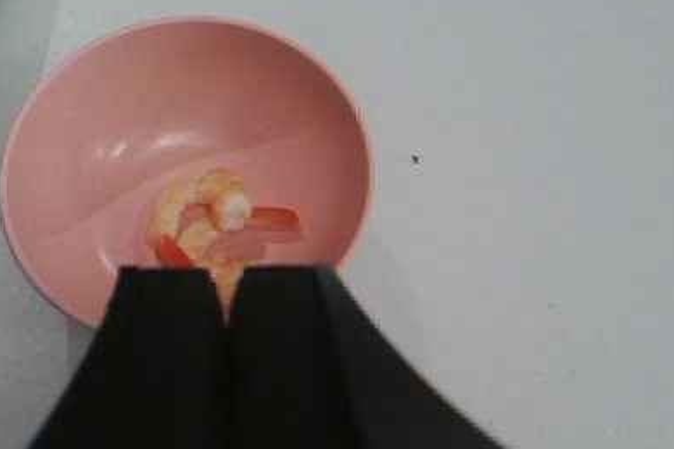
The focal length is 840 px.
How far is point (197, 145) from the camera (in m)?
0.35
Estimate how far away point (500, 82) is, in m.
0.38
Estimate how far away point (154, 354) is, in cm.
9.0
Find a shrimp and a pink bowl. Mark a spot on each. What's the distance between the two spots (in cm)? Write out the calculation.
Shrimp: at (213, 218), depth ≈ 33.2 cm
Pink bowl: at (95, 156), depth ≈ 33.9 cm
Offset across the image ≈ 5.3 cm
Depth offset = 33.9 − 33.2 = 0.7 cm
Distance = √(offset across the image² + depth offset²) = √(5.3² + 0.7²) = 5.3 cm
